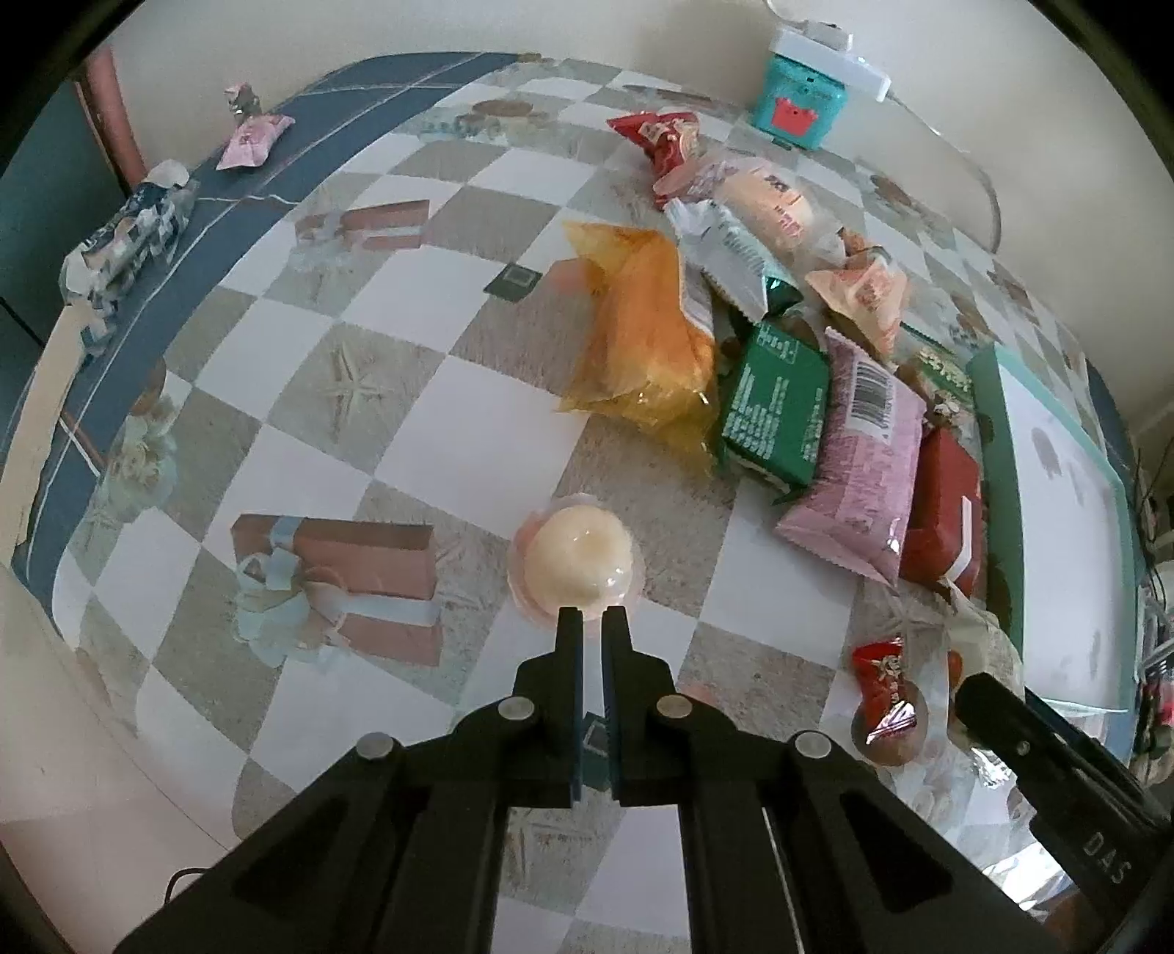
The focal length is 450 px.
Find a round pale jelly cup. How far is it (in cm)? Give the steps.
Pixel: (579, 561)
Endpoints: (511, 591), (630, 533)
Size in the image = sqrt((630 - 511)^2 + (591 - 533)^2) = 132 px
Real size ≈ 4.6 cm
Depth = focal length * real size / size in the image = 450 * 4.6 / 132 = 15.7 cm
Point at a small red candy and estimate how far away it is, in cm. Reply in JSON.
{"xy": [891, 686], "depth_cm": 14.0}
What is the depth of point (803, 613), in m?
0.16
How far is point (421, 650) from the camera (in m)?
0.14
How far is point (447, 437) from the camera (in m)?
0.17
